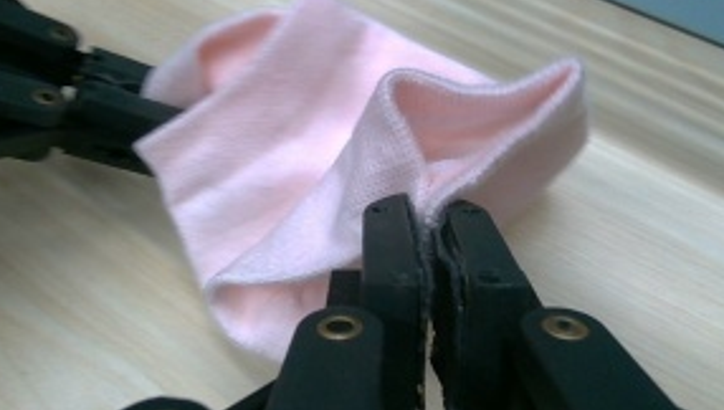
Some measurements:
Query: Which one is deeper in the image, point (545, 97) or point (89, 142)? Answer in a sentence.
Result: Measured from the camera, the farther of point (89, 142) and point (545, 97) is point (89, 142).
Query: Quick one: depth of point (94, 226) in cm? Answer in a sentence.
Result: The camera sees point (94, 226) at a depth of 17.8 cm.
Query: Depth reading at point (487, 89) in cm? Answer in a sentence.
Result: From the viewpoint of this photo, point (487, 89) is 10.8 cm away.
